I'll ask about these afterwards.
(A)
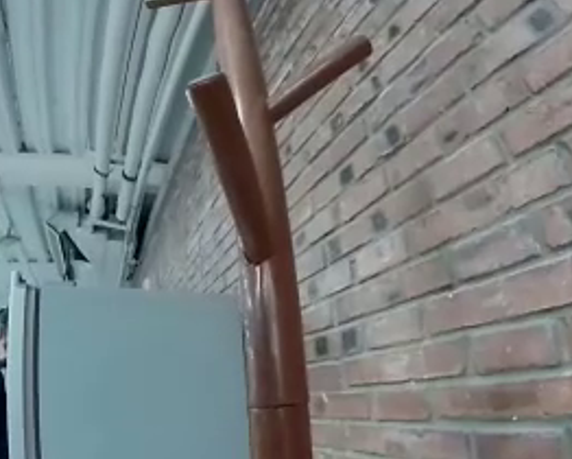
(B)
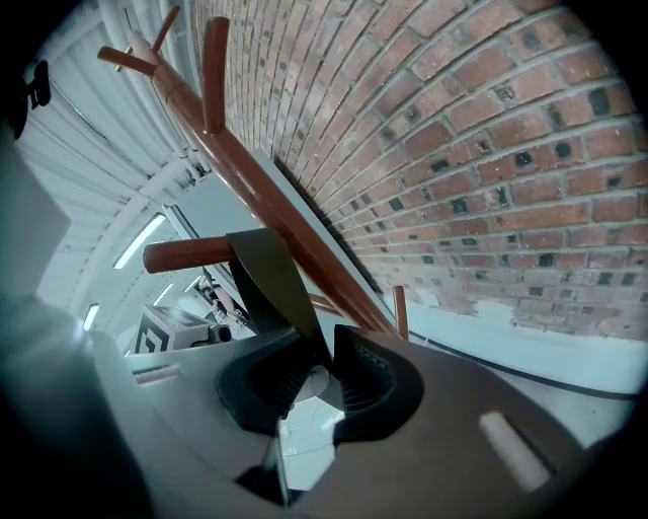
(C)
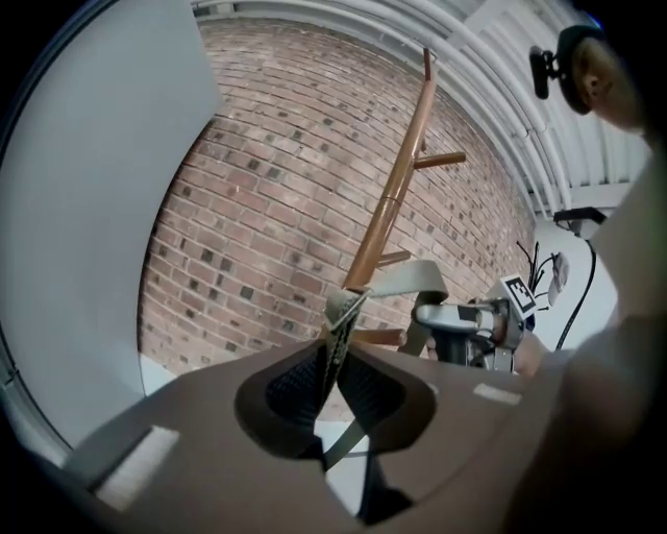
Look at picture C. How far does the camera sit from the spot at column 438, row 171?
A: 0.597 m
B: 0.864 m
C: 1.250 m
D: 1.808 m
A
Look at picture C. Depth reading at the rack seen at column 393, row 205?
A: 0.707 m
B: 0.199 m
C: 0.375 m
B
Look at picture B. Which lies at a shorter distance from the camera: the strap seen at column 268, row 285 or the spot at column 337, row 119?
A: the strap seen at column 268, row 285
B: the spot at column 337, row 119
A
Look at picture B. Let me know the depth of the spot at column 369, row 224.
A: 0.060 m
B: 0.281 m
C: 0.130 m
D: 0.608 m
D
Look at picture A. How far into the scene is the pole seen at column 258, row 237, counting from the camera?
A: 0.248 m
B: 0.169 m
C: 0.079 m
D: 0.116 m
B
